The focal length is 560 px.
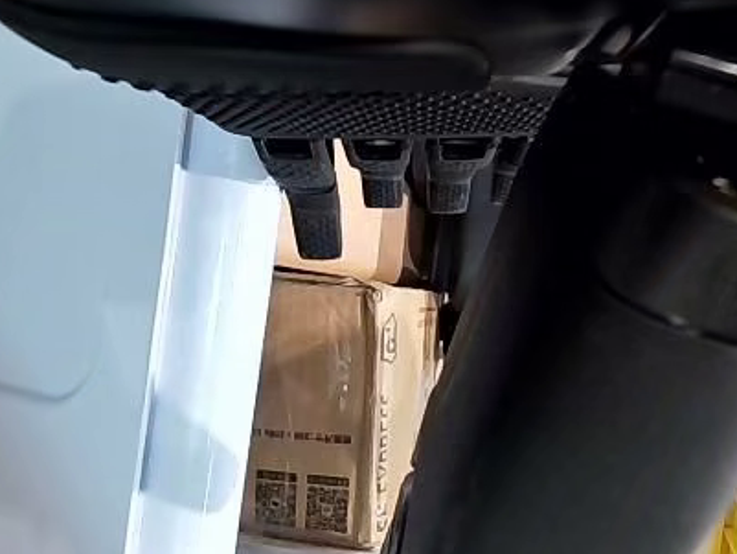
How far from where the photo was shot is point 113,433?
0.174 metres

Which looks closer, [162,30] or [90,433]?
[162,30]

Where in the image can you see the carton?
(331,409)

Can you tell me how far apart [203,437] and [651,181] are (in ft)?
0.488

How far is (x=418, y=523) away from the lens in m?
0.096

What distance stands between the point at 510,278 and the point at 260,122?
0.051 m

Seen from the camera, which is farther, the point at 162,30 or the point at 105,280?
the point at 105,280

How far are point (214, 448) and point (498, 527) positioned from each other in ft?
0.368

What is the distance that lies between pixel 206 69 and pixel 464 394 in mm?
56

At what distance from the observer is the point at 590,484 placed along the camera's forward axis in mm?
73

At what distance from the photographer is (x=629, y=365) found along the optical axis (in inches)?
2.59

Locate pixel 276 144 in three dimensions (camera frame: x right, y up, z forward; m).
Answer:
(-0.020, 0.029, 0.124)

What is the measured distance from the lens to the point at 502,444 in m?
0.077

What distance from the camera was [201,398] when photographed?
0.553 feet

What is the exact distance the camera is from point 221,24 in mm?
61

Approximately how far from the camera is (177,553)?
0.177 meters

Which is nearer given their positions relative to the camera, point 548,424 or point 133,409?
point 548,424

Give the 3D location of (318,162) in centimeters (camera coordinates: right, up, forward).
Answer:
(-1.2, 2.7, 13.3)
